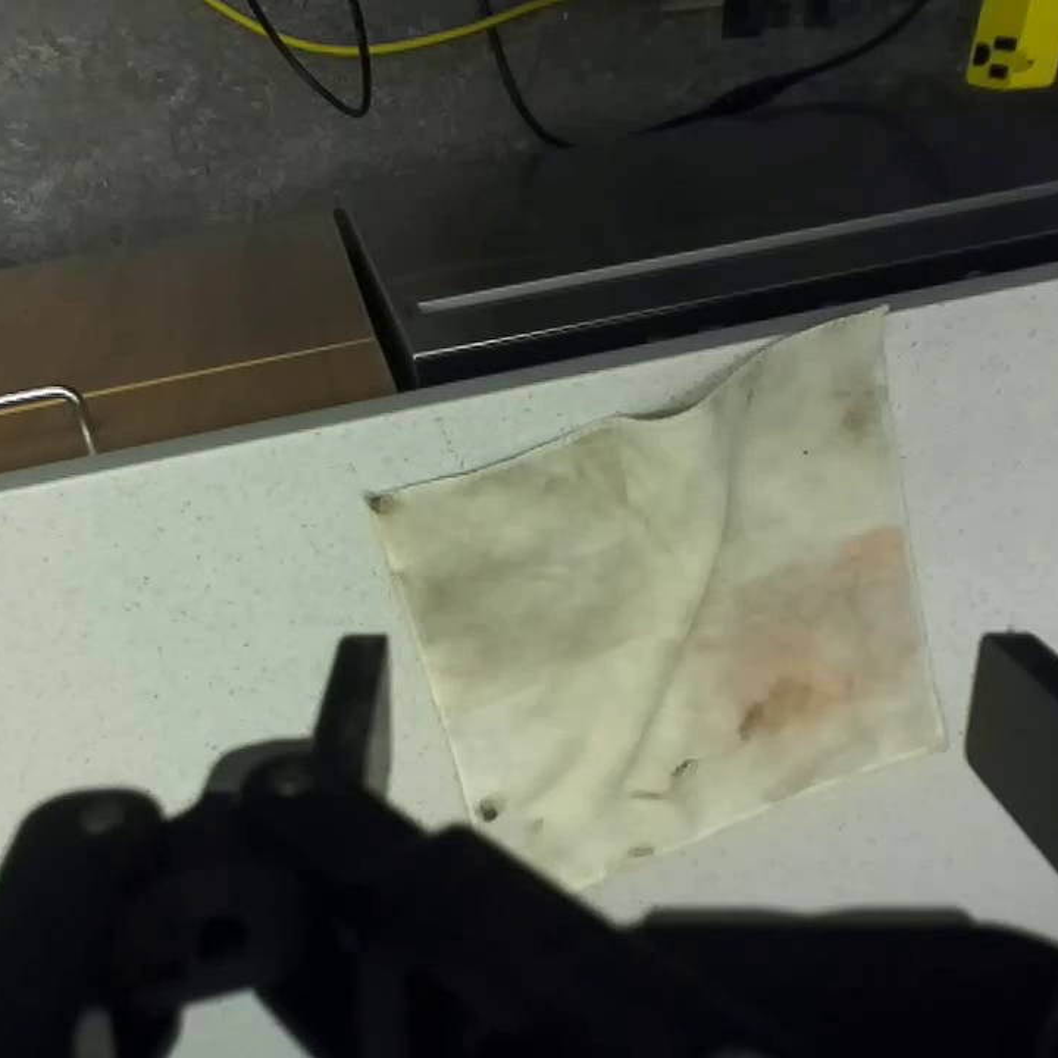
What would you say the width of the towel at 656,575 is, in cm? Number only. 27.4
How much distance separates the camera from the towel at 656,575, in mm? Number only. 581
